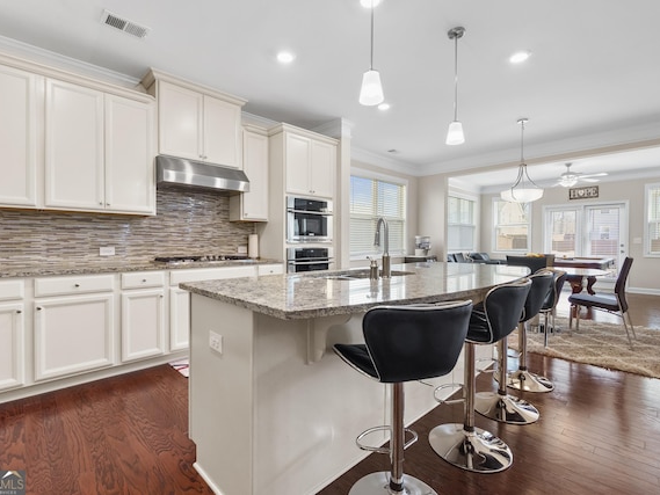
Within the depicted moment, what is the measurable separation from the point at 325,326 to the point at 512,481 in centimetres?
118

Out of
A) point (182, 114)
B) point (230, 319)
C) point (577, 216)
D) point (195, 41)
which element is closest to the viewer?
point (230, 319)

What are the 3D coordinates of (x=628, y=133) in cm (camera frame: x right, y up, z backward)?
(410, 157, -476)

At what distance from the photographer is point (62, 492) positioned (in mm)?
1500

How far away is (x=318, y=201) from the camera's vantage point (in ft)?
14.3

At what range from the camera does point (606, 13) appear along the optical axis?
2441mm

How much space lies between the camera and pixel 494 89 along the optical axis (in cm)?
362

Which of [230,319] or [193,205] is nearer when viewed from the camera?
[230,319]

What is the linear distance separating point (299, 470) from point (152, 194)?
2668mm

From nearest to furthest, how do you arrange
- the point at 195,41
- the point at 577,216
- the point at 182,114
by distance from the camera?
the point at 195,41
the point at 182,114
the point at 577,216

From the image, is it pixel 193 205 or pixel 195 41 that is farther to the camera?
pixel 193 205

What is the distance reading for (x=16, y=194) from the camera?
2.42 meters

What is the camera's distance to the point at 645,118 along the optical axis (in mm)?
4416

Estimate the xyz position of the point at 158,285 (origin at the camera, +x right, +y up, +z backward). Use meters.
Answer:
(-1.51, -0.34, -2.94)

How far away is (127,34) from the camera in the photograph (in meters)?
2.56

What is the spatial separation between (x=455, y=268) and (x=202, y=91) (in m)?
2.93

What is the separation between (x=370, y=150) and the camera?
590cm

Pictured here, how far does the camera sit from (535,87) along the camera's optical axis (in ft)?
11.7

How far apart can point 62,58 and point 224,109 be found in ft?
4.53

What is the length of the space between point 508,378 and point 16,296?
12.1ft

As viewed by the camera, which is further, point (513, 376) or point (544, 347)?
point (544, 347)

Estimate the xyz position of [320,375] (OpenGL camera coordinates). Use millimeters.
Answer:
(-45, -586, -1554)

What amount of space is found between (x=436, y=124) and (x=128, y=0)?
3.74 m
